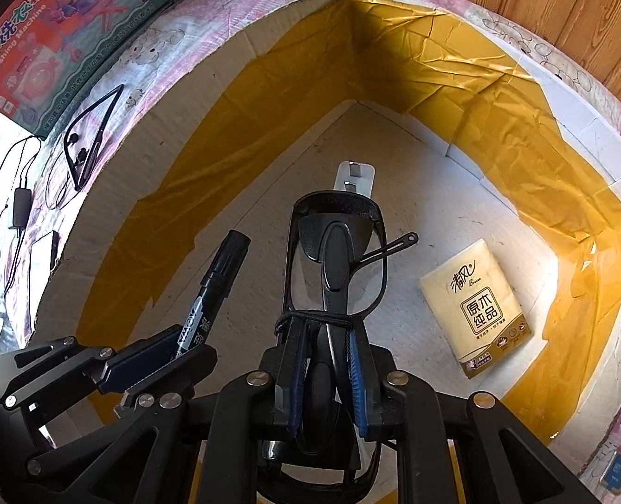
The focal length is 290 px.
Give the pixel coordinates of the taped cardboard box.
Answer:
(572,195)

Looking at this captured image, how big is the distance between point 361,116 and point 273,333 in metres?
0.17

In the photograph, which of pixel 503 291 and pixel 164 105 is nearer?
pixel 164 105

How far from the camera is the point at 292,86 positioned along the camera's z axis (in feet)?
0.50

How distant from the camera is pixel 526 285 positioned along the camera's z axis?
0.16 m

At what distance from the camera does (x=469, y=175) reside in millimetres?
181

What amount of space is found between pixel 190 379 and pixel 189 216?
9.6 cm

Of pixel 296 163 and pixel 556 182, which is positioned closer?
pixel 556 182

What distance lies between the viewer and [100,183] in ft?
0.33

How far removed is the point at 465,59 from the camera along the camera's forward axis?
0.342ft

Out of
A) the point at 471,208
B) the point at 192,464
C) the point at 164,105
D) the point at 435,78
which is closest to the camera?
the point at 192,464

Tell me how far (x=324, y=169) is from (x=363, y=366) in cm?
15.0

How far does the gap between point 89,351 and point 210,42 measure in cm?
34.8

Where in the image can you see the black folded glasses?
[337, 203]

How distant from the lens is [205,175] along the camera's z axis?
0.15 metres

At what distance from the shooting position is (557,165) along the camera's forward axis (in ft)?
0.35

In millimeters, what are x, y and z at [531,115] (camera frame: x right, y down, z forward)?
(110, -70, 100)

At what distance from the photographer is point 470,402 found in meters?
0.06

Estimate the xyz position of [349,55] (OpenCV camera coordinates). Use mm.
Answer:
(24, -129, 154)
